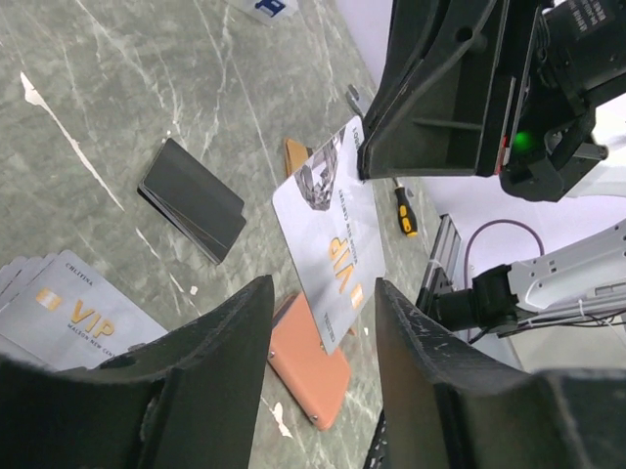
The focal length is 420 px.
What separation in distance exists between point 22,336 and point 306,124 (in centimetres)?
39.1

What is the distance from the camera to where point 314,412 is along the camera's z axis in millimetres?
369

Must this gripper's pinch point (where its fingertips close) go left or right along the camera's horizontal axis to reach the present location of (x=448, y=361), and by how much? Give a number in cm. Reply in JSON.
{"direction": "right", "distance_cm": 2.1}

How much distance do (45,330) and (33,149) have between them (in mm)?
112

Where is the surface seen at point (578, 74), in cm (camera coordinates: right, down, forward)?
(16.2, -9.8, 24.6)

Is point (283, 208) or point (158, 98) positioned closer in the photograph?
point (283, 208)

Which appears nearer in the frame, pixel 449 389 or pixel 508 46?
pixel 449 389

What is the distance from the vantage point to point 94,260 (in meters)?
0.272

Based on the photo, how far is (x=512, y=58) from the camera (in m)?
0.204

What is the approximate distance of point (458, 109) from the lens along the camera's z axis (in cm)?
20.3

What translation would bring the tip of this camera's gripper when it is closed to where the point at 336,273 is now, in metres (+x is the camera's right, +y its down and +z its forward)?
(0.006, -0.003, 0.014)

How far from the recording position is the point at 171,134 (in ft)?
1.160

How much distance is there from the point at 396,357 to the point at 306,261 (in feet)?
0.206

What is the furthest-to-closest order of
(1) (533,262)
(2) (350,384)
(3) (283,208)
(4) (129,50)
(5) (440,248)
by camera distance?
(5) (440,248) → (1) (533,262) → (2) (350,384) → (4) (129,50) → (3) (283,208)

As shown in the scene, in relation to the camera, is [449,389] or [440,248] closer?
[449,389]

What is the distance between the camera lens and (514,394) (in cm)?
3.7

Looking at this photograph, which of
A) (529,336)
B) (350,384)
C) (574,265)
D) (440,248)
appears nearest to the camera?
(350,384)

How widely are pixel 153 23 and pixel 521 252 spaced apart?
806 mm

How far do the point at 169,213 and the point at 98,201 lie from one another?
1.98 inches

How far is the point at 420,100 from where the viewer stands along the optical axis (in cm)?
17.8

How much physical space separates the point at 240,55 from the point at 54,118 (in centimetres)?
23.4

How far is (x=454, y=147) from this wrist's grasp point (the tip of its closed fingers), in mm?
108

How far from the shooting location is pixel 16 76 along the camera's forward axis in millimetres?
269

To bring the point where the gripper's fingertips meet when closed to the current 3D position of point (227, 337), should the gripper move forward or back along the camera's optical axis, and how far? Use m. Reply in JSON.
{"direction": "back", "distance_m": 0.059}

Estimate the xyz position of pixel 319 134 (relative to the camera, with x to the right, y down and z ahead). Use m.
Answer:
(0.009, -0.131, 0.553)

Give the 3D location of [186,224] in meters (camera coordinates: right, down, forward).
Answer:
(-0.096, -0.008, 0.330)

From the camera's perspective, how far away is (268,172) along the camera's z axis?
1.451ft
